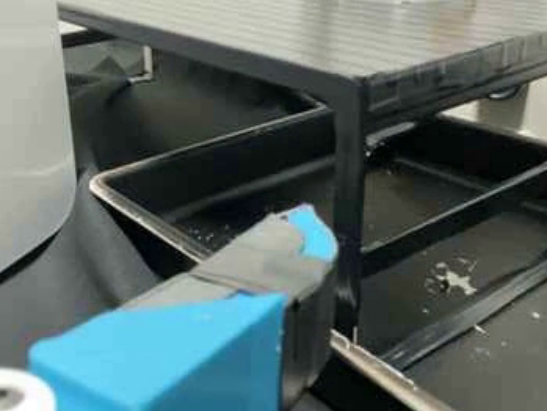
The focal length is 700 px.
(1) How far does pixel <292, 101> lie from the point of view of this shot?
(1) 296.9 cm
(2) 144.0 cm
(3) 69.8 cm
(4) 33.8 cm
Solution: (3)
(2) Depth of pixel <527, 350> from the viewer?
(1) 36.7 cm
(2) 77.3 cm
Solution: (1)
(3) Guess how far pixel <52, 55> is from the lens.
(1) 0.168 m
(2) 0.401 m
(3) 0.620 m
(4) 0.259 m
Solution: (2)
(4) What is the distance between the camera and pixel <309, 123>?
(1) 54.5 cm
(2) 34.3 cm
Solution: (1)
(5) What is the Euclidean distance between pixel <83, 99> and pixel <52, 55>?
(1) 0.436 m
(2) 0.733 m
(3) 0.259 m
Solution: (3)
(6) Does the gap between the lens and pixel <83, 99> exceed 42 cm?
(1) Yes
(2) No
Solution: (1)
